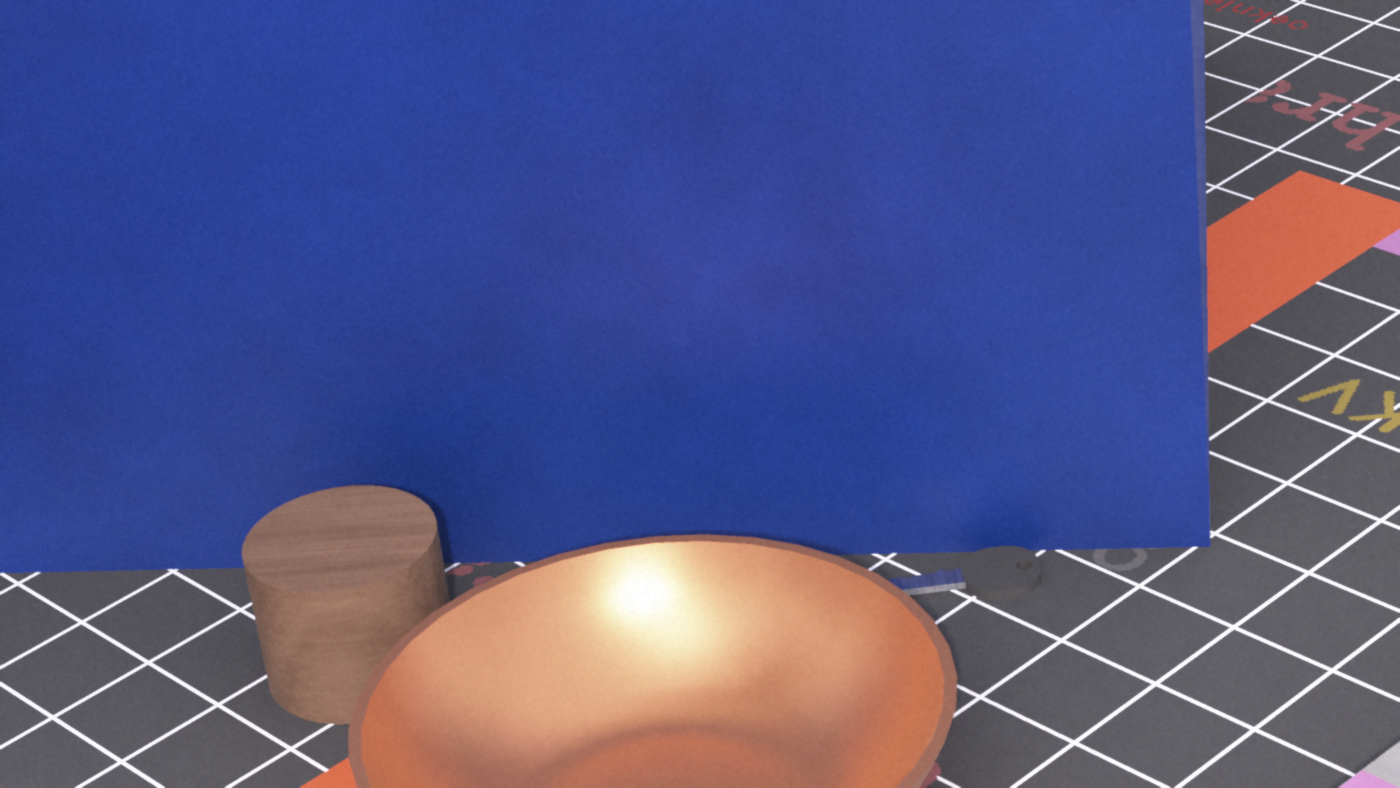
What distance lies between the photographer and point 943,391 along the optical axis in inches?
33.75

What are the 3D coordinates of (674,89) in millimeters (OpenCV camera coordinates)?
(-6, -73, 823)

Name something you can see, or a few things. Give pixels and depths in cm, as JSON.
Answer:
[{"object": "cylinder", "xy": [339, 591], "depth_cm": 82.5}]

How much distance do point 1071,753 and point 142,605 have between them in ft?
0.83

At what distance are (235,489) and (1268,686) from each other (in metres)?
0.27

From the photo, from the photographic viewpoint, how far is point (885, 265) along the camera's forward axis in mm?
841

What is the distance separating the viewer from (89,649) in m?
0.89

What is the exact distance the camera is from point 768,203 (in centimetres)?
83.6

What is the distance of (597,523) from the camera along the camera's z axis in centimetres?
89.0

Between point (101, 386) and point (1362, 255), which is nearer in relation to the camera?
point (101, 386)

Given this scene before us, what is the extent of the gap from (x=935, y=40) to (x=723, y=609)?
14.6 centimetres

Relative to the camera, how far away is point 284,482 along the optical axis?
895 mm

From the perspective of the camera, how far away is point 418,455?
2.907 feet

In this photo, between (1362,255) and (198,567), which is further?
(1362,255)

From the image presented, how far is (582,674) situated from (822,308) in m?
0.11

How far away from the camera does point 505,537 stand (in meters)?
0.90

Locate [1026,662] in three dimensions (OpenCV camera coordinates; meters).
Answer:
(0.079, 0.065, 0.837)
